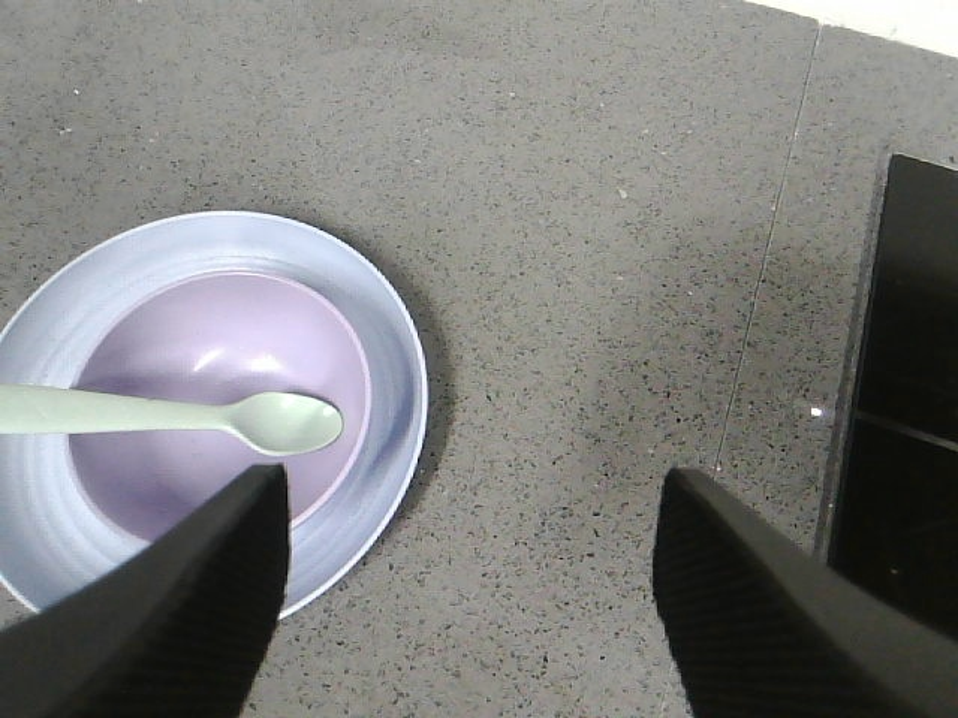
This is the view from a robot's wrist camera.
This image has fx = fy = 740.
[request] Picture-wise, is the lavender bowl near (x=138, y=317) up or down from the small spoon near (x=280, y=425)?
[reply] up
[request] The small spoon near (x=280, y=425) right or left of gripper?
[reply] left
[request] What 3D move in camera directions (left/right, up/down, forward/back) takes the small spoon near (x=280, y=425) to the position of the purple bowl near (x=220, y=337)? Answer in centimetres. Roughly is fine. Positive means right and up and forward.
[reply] -4, 4, 2
